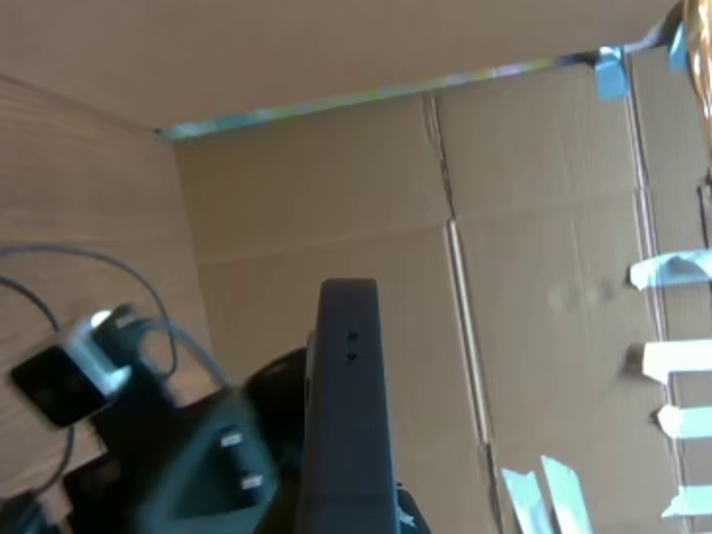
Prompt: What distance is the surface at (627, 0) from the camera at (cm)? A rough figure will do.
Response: About 75 centimetres

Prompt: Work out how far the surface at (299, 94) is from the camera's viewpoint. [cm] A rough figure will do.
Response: About 92 centimetres

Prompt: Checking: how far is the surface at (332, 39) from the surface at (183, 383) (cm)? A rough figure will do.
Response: About 53 centimetres

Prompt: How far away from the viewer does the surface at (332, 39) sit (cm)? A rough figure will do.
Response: About 70 centimetres

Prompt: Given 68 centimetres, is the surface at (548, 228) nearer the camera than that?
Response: No

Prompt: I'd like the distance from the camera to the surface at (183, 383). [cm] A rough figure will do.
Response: About 93 centimetres

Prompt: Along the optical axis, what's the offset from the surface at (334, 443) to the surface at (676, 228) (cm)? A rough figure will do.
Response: About 91 centimetres

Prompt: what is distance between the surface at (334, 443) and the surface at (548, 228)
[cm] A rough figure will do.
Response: About 98 centimetres

